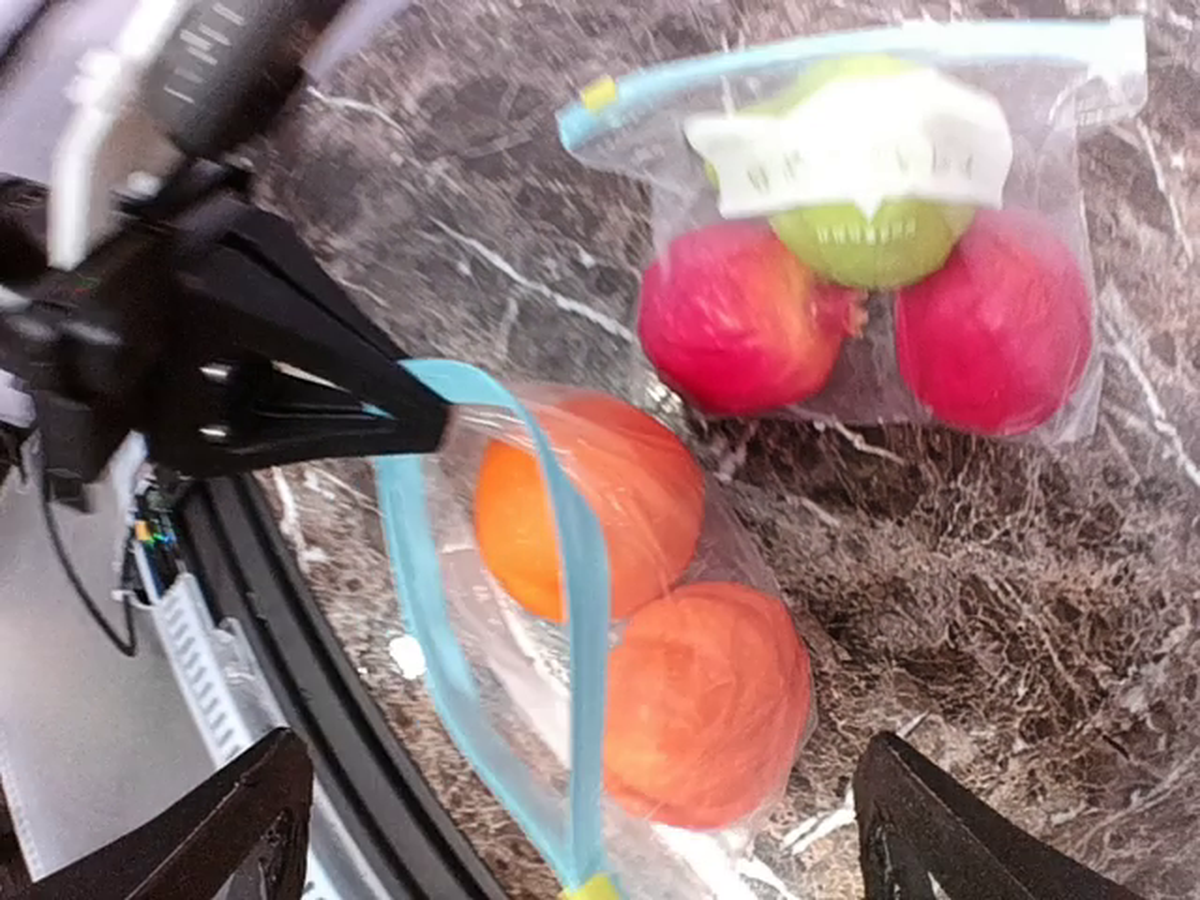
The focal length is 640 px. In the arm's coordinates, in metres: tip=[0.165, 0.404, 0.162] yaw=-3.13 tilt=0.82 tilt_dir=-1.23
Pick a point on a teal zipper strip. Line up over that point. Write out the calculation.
Teal zipper strip: at (664, 79)
Going straight down, the gripper lands at: (676, 727)
Gap right in the picture ≈ 0.013 m
Gap up in the picture ≈ 0.207 m
Picture right, in the arm's axes = (cos(yaw), sin(yaw)) = (cos(-3.13), sin(-3.13)) = (-1.000, -0.012)
Picture up, in the arm's axes = (-sin(yaw), cos(yaw)) = (0.012, -1.000)
Move = gap right × picture right + gap up × picture up = 0.013 × (-1.000, -0.012) + 0.207 × (0.012, -1.000) = (-0.011, -0.207) m
Goal = tip + move = (0.165, 0.404) + (-0.011, -0.207) = (0.154, 0.197) m
Distance to move = √((-0.011)² + (-0.207)²) = 0.207 m
Lined up before the move (within 0.02 m)? 0.207 ≥ 0.02, so no
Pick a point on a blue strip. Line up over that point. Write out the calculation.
Blue strip: at (405, 505)
Going straight down, the gripper lands at: (676, 727)
Gap right in the picture ≈ -0.073 m
Gap up in the picture ≈ 0.062 m
Picture right, in the arm's axes = (cos(yaw), sin(yaw)) = (cos(-3.13), sin(-3.13)) = (-1.000, -0.012)
Picture up, in the arm's axes = (-sin(yaw), cos(yaw)) = (0.012, -1.000)
Move = gap right × picture right + gap up × picture up = -0.073 × (-1.000, -0.012) + 0.062 × (0.012, -1.000) = (0.074, -0.061) m
Goal = tip + move = (0.165, 0.404) + (0.074, -0.061) = (0.239, 0.343) m
Distance to move = √(0.074² + (-0.061)²) = 0.096 m
Lined up before the move (within 0.02 m)? 0.096 ≥ 0.02, so no
